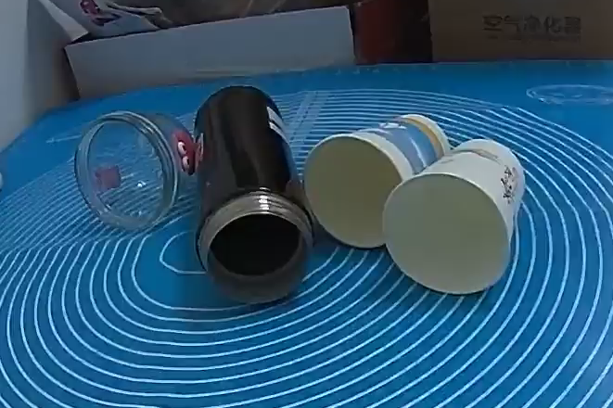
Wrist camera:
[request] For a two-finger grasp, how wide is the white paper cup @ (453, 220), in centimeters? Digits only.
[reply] 6.7
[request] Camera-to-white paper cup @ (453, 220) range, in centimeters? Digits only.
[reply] 34.7
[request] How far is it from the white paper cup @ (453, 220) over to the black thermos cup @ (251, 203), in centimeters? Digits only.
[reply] 10.3
